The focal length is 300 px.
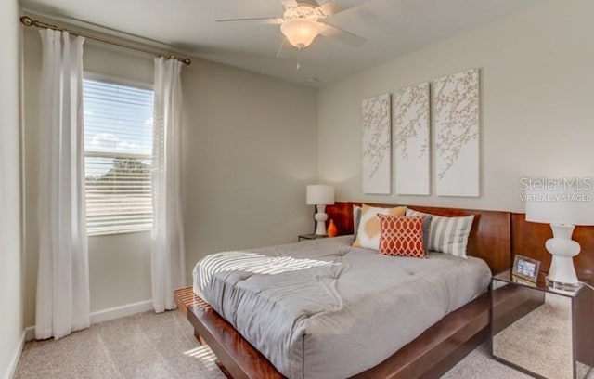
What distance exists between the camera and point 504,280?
2092 mm

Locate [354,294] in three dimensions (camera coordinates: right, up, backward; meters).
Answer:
(0.30, -0.55, -1.60)

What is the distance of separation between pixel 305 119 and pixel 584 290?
3375 millimetres

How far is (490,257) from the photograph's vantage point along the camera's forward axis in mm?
2639

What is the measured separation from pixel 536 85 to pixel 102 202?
388 centimetres

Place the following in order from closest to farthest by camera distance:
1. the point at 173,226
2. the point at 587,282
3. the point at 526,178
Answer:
1. the point at 587,282
2. the point at 526,178
3. the point at 173,226

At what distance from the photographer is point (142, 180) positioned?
9.93ft

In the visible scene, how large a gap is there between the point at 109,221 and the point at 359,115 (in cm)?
301

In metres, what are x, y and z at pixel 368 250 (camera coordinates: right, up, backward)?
(0.64, -0.55, -2.73)

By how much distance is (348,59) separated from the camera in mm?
3406

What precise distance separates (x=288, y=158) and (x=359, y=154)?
0.96 metres

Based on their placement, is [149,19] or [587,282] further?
[149,19]

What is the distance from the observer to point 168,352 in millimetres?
2250

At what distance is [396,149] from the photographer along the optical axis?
3.39 m

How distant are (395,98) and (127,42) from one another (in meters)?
2.82

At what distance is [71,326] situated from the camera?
8.34 feet

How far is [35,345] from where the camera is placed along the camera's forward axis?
2367 millimetres

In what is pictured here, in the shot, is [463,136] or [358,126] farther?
[358,126]

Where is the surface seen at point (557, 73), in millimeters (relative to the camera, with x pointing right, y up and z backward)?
(1999, 887, -2320)

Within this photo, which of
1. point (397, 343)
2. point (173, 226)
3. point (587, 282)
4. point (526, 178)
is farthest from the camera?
point (173, 226)

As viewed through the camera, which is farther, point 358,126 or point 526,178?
point 358,126

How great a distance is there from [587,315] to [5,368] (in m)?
3.64

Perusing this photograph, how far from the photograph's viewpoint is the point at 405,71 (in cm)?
330
